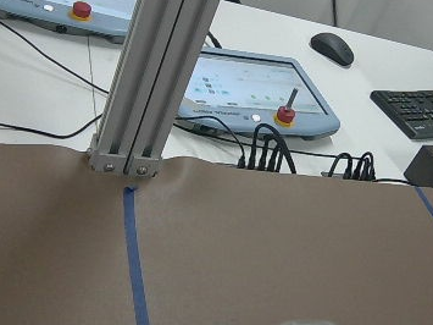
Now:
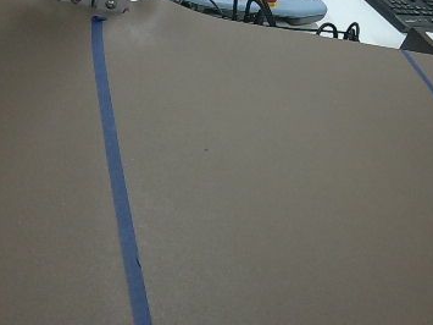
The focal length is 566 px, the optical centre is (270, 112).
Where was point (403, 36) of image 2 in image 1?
[413, 147]
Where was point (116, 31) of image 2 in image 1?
[147, 199]
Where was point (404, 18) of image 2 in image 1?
[413, 125]
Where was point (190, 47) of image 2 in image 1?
[216, 210]
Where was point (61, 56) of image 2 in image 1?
[96, 239]
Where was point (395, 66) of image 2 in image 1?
[409, 207]
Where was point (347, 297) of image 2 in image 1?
out of view
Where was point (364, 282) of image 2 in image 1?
out of view
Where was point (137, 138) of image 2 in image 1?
out of view
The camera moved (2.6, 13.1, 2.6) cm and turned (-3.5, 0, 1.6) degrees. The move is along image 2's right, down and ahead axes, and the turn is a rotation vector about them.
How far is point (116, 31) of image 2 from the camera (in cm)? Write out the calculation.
Match in image 1: (147, 199)
Lens distortion: small
Without the rotation = (147, 199) rotated by (3.5, 0, -1.6) degrees = (150, 167)
Parallax in y = 167 − 31 = 136 px
Pixels from centre = 167 − 112 = 55 px
Depth = (focal length × move down − pixels from centre × move ahead) ÷ parallax = (566 × 13.1 − 55 × 2.6) ÷ 136 = (7414.6 − 143) ÷ 136 = 7271.6 ÷ 136 = 53.5 cm
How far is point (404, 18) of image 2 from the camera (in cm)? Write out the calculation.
Match in image 1: (413, 125)
Lens distortion: small
Without the rotation = (413, 125) rotated by (3.5, 0, -1.6) degrees = (413, 86)
Parallax in y = 86 − 18 = 68 px
Pixels from centre = 86 − 112 = -26 px
Depth = (focal length × move down − pixels from centre × move ahead) ÷ parallax = (566 × 13.1 − (-26) × 2.6) ÷ 68 = (7414.6 − (-67.6)) ÷ 68 = 7482.2 ÷ 68 = 110.0 cm
